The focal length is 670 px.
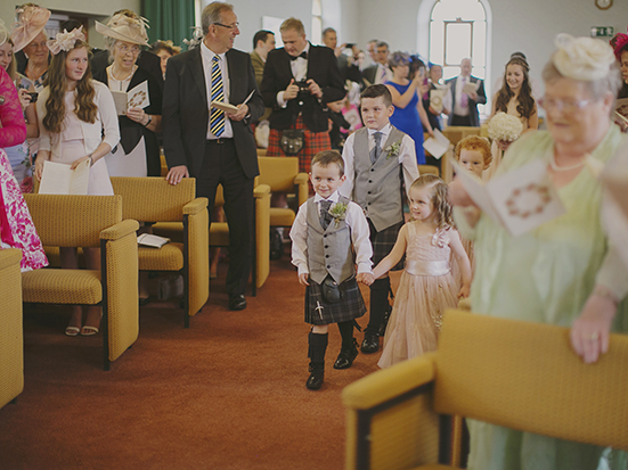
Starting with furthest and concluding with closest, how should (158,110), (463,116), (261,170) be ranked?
(463,116) > (261,170) > (158,110)

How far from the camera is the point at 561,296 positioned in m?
1.61

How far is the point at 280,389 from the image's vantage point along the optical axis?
322cm

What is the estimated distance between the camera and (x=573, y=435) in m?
1.50

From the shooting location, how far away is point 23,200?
11.2 ft

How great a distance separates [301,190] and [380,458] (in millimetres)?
4077

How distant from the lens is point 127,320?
360cm

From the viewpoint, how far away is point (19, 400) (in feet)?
10.2

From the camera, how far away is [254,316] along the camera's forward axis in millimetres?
4419

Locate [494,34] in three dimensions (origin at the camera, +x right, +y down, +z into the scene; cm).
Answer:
(402, -448, 1481)

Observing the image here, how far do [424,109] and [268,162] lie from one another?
151 inches

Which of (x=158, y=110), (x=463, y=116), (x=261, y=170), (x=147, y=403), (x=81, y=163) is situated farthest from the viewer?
(x=463, y=116)

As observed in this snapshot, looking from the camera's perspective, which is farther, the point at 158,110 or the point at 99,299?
the point at 158,110

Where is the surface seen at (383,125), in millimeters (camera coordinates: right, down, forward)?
(391, -616, 3749)

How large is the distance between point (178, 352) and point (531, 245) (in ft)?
8.48

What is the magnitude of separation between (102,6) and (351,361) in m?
6.42

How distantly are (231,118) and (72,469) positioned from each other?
249cm

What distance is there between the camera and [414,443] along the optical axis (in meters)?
1.61

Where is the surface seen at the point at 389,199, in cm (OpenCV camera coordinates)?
(42, -20, 372)

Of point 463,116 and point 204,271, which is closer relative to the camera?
point 204,271

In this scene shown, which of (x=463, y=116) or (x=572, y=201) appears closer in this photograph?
(x=572, y=201)

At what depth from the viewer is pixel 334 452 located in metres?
2.62

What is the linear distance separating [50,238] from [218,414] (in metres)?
1.47
